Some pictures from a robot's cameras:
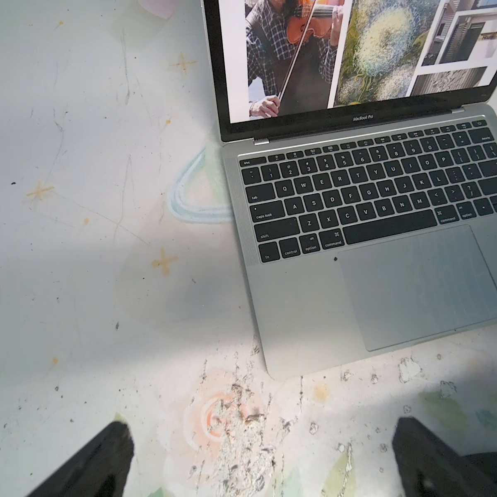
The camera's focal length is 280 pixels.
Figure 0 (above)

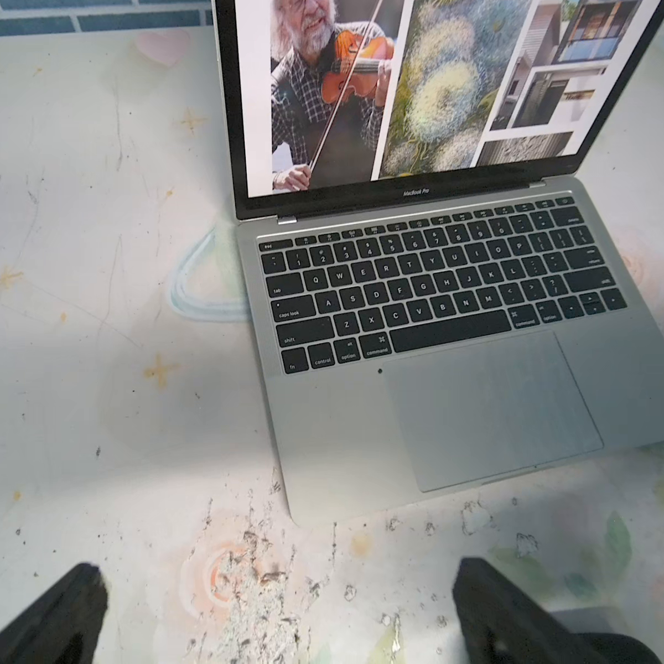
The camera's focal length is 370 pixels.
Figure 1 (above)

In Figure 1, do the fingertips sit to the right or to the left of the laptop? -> left
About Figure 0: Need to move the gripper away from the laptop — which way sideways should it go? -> left
